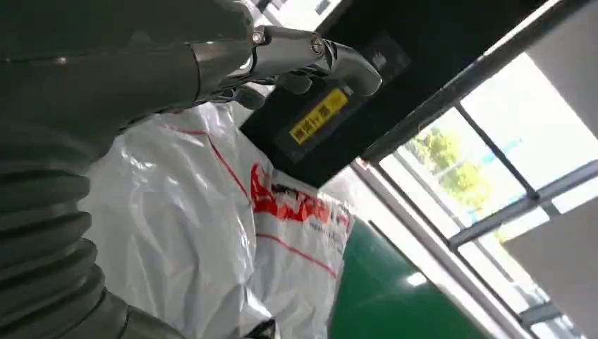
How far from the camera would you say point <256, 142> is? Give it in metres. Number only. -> 0.438
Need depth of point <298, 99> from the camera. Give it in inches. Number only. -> 15.5
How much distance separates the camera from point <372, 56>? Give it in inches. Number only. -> 13.7
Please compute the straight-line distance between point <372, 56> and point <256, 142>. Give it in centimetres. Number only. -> 19.6
